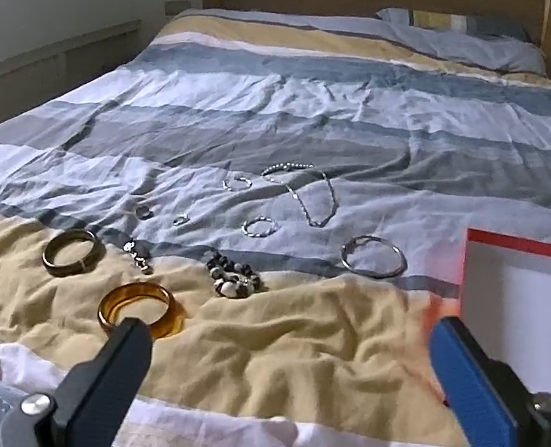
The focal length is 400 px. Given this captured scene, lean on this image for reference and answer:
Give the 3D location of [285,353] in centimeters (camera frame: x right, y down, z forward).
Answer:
(0.8, 10.4, 30.9)

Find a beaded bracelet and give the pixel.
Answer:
(233, 279)

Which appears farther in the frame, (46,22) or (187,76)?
(46,22)

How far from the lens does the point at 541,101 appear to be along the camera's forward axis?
0.984 meters

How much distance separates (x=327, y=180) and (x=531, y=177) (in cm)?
34.9

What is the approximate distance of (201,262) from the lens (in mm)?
418

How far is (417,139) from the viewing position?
69.4 centimetres

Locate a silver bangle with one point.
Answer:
(373, 256)

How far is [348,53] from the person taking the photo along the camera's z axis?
1372 millimetres

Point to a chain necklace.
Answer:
(307,191)

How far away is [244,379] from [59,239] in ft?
0.985

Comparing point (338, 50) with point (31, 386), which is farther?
point (338, 50)

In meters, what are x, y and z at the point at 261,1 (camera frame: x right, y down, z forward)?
(-0.081, -1.110, 1.799)

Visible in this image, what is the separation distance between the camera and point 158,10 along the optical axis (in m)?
2.006

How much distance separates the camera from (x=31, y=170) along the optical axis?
0.584 meters

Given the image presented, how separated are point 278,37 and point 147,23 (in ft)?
3.498

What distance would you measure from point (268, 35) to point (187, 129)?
0.949 m

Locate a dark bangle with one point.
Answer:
[73,251]

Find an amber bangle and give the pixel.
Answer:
[141, 307]

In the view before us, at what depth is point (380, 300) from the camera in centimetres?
36.1

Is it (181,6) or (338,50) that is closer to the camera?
(338,50)

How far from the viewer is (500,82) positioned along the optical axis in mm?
1182
